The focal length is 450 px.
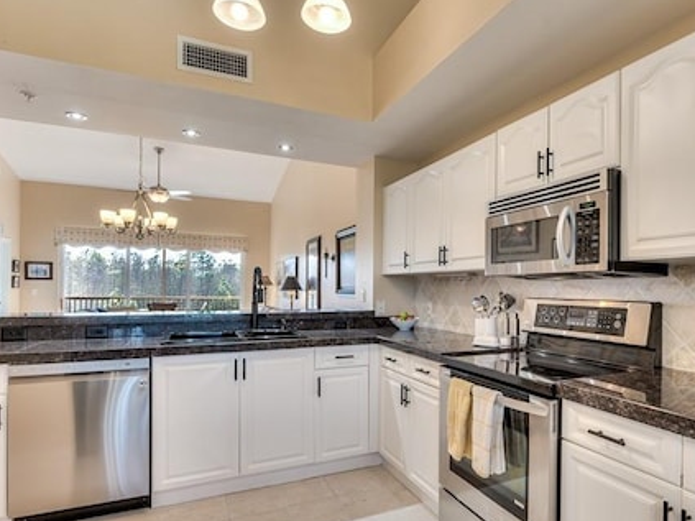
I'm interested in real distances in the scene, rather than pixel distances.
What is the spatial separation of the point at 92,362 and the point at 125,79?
1.52 m

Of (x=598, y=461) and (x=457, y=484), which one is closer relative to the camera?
(x=598, y=461)

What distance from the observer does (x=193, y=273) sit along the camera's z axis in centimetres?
880

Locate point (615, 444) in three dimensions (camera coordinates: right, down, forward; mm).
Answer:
(867, 595, 1309)

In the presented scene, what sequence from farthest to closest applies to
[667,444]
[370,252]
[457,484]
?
[370,252] > [457,484] > [667,444]

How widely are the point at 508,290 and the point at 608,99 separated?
4.45 ft

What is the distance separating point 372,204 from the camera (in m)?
3.81

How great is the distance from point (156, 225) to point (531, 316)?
19.0 feet

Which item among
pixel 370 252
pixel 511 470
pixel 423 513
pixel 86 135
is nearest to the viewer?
pixel 511 470

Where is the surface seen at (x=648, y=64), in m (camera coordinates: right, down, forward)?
(1.13, -0.73, 1.59)

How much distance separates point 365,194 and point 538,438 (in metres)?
2.72

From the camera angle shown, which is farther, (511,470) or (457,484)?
(457,484)

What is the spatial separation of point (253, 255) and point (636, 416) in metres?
8.34

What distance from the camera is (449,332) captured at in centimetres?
333

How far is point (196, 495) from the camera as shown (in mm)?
2775

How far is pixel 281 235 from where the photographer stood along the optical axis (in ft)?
27.4

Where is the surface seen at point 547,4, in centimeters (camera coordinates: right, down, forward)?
(80, -101, 174)

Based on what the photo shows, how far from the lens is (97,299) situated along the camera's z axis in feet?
26.6

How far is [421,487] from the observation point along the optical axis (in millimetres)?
2494

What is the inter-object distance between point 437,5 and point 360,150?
1467 mm

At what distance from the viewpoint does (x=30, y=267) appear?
7.99m

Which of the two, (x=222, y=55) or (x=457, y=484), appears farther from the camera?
(x=222, y=55)

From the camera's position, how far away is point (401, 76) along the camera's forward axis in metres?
2.68
